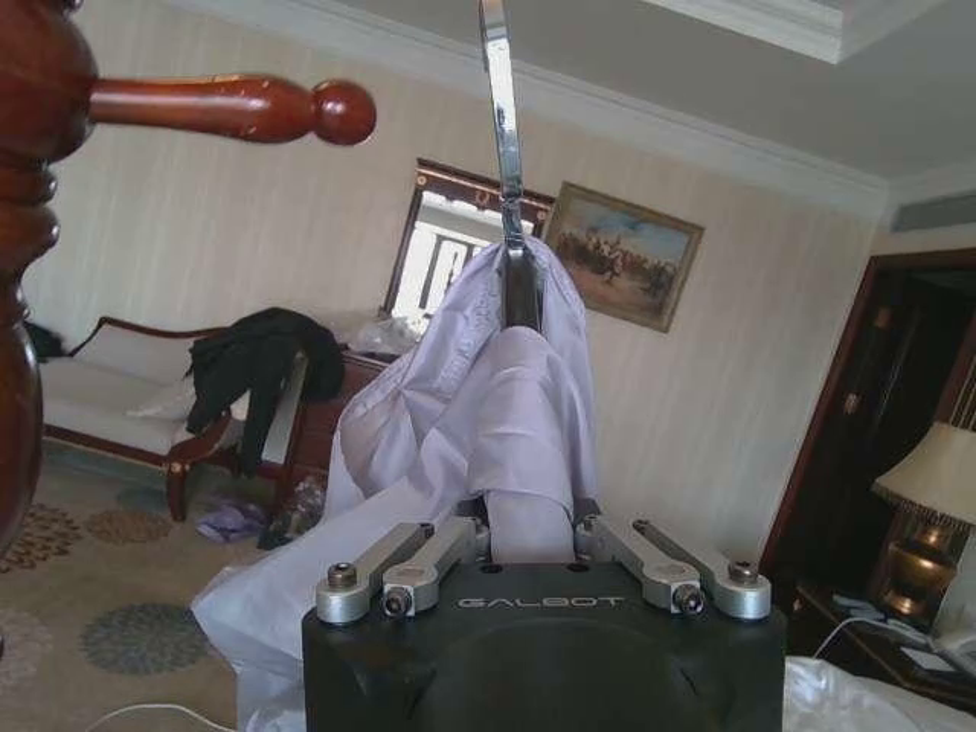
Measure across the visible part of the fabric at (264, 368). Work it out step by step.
True size ≈ 69.4 cm
Endpoints: (197, 434), (313, 322)
Size in the image = √((313 − 197)² + (434 − 322)²) = 161 px
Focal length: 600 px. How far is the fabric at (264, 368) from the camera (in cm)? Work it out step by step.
Distance from the camera = focal length × true size / size in the image = 600 × 69.4 / 161 = 258.6 cm
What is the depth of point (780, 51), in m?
2.282
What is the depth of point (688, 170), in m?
3.251
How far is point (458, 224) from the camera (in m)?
3.203
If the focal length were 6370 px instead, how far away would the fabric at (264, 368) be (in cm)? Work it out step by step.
Distance from the camera = focal length × true size / size in the image = 6370 × 69.4 / 161 = 2745.8 cm
